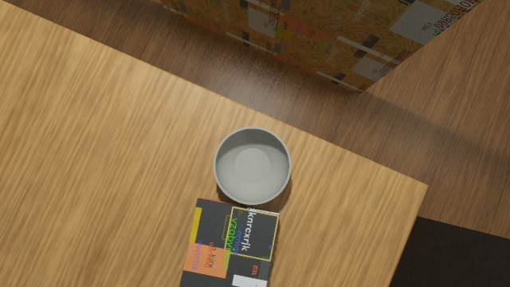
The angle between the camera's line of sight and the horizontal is 85 degrees.
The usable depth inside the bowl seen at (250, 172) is 3.4 cm.
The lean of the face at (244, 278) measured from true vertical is 90 degrees.
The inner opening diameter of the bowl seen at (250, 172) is 9.0 cm.
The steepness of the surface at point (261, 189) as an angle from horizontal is 38 degrees.
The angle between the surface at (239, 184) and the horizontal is 33 degrees.
